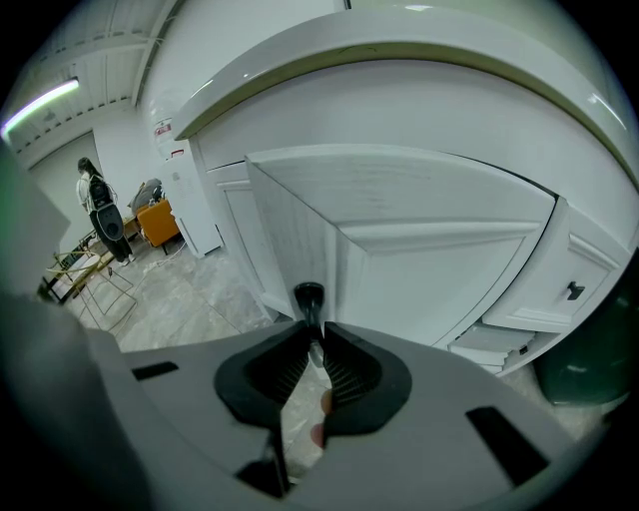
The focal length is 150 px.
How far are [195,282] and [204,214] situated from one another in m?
0.580

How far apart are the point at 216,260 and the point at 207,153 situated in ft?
3.632

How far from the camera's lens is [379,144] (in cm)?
12.9

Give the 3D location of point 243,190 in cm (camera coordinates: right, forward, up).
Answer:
(-14.6, 26.1, 11.5)

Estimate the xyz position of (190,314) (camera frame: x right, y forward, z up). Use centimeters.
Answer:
(-76.8, 69.3, -38.8)

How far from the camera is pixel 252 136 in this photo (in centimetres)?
18.3

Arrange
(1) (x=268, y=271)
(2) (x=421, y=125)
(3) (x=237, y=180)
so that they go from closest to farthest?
(2) (x=421, y=125) → (3) (x=237, y=180) → (1) (x=268, y=271)

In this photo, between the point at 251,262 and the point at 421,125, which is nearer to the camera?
the point at 421,125

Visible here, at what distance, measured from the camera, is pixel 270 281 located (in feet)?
1.404

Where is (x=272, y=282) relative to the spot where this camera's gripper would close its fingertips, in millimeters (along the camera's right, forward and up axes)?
(-131, 318, -44)

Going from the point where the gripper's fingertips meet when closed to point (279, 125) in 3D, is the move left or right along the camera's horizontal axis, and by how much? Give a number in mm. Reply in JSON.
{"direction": "left", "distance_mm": 45}

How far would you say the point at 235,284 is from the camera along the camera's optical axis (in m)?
0.879

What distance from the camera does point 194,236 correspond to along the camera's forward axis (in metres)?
1.067

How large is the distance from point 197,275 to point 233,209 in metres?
1.037

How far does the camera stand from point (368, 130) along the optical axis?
0.125m

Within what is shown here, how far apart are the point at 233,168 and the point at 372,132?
0.243 metres

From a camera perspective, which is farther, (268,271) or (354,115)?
(268,271)

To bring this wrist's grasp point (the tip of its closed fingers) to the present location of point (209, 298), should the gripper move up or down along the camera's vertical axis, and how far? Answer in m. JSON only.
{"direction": "down", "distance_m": 0.254}

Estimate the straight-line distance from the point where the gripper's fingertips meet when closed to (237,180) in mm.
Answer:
278

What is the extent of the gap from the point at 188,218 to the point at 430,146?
4.847 ft

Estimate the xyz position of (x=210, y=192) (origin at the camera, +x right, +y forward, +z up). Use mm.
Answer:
(-268, 310, 142)

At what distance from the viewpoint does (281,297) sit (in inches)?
18.13

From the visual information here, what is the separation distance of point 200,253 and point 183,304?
0.542m

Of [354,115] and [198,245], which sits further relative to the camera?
[198,245]

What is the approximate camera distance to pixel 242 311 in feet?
2.353

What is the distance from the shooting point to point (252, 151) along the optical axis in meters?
0.199

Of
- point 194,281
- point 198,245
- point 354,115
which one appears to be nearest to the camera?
point 354,115
